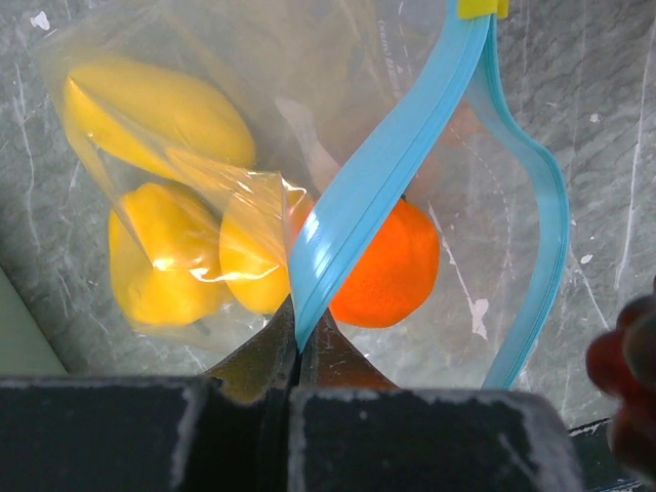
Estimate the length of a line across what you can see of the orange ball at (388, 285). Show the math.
Actual size ≈ 6.0 cm
Opposite edges: (361, 327), (432, 221)
Size in the image = √((432 - 361)² + (327 - 221)²) = 128 px
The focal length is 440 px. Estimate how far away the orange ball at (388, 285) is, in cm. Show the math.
Distance from the camera = focal length · actual size / size in the image = 440 · 6.0 / 128 = 20.6 cm
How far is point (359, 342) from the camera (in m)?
0.337
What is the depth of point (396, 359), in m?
0.340
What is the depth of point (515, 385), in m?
0.340
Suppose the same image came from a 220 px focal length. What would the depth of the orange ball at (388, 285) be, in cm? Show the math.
Distance from the camera = focal length · actual size / size in the image = 220 · 6.0 / 128 = 10.3 cm
